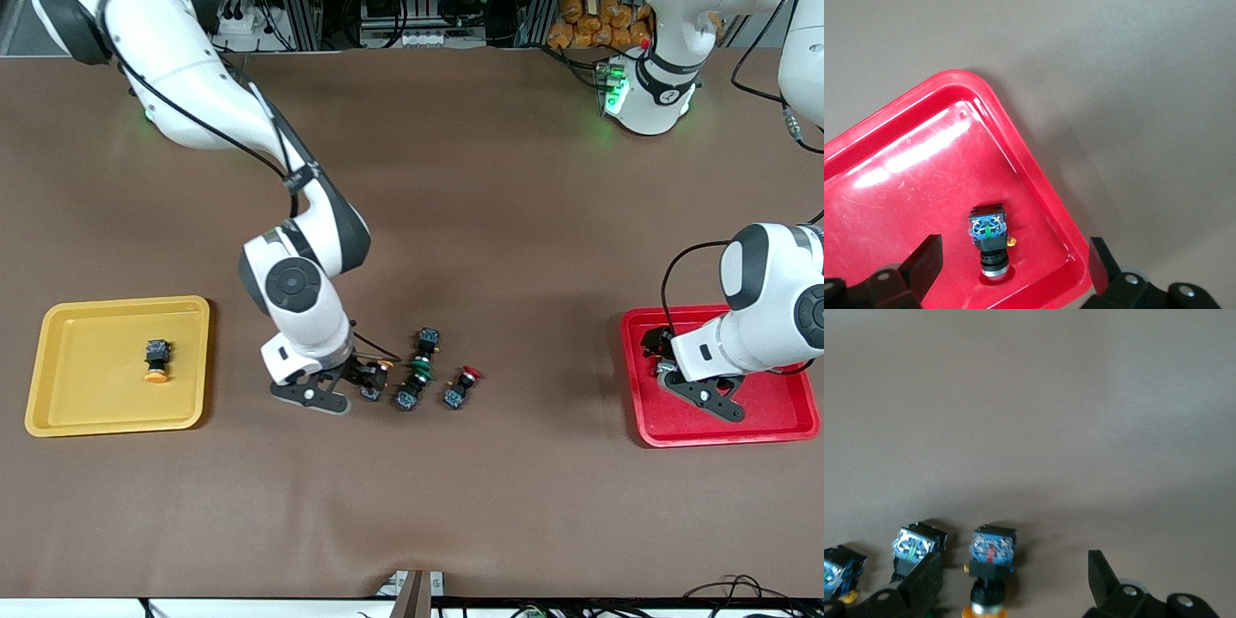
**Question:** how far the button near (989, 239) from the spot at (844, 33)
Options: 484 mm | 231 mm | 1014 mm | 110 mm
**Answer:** 231 mm

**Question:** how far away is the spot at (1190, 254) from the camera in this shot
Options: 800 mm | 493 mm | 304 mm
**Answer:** 304 mm

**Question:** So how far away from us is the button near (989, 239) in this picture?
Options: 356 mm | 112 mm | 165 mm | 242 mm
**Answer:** 242 mm

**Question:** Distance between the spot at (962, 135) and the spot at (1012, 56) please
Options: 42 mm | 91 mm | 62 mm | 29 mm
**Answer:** 91 mm

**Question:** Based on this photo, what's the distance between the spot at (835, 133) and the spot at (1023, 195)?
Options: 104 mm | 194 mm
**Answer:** 194 mm

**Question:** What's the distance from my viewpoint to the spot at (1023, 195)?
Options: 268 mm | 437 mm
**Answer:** 268 mm

